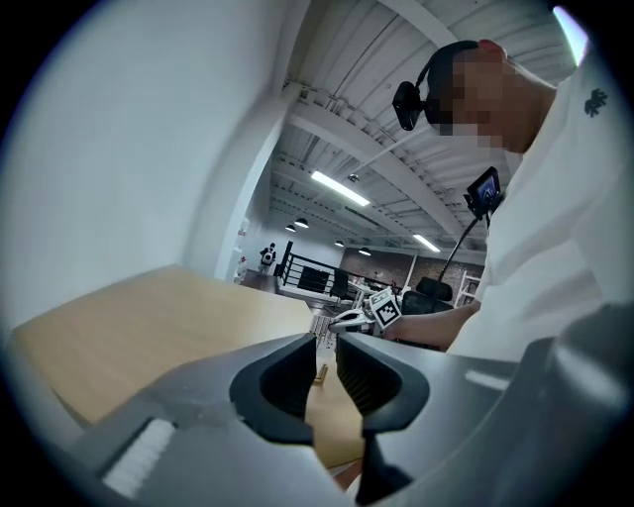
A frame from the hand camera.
Operator: depth of the surface at column 313, row 228
In m, please.
Robot: 4.77
Operator: Tell me which of the surface at column 386, row 308 and the surface at column 329, row 129 sits nearer to the lens.
Robot: surface at column 386, row 308
Operator: How far is the surface at column 299, row 232 from me, looking through this camera, in m?
Robot: 4.67
Operator: Estimate the camera's range to the surface at column 215, row 323. In m, please.
Robot: 0.49
Operator: Along the viewing direction, how far away is the surface at column 446, row 254, in m?
Robot: 3.56
Operator: So how far away from us is the surface at column 300, row 233 in this picture, in m?
Robot: 4.68
